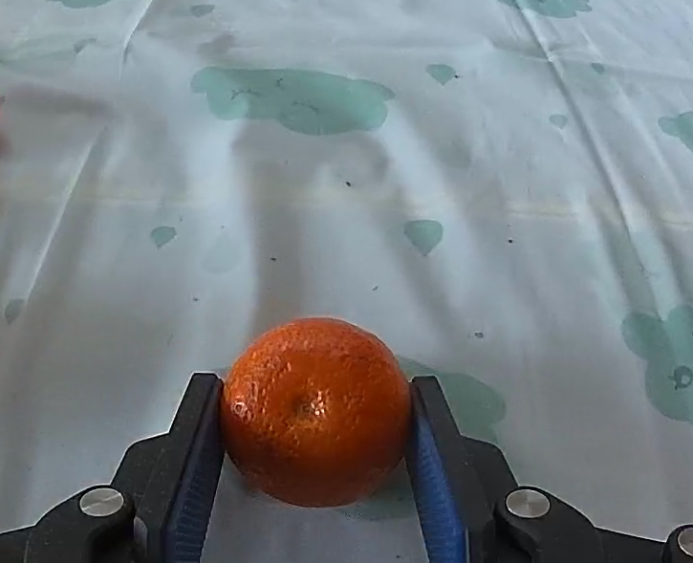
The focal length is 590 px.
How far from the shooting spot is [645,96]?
0.22 meters

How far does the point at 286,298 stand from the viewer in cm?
15.3

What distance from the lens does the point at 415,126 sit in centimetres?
19.9

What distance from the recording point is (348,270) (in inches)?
6.30

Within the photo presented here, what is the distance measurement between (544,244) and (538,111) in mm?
68

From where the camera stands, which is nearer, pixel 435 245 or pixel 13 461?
pixel 13 461

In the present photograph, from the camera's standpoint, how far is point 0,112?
197 mm

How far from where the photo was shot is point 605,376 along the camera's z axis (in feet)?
0.47

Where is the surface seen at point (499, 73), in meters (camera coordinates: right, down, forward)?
(0.063, -0.084, 0.223)

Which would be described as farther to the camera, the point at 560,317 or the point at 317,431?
the point at 560,317

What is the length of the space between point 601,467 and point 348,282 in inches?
3.21

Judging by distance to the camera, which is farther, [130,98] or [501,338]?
[130,98]

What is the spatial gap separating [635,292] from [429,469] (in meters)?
0.10

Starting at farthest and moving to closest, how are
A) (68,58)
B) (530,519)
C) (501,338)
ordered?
1. (68,58)
2. (501,338)
3. (530,519)

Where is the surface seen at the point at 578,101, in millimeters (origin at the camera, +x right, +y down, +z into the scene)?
(94, -70, 216)

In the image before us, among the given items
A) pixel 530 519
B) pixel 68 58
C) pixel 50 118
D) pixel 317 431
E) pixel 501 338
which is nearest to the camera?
pixel 530 519

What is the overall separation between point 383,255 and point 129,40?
0.512 feet

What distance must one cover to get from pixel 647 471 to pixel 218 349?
11.1 centimetres

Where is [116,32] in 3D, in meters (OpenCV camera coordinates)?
(-0.103, -0.111, 0.232)

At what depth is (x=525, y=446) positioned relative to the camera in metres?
0.13

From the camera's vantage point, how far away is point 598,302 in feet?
0.52

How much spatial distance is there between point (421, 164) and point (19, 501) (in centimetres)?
15.2

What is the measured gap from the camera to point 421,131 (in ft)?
0.65
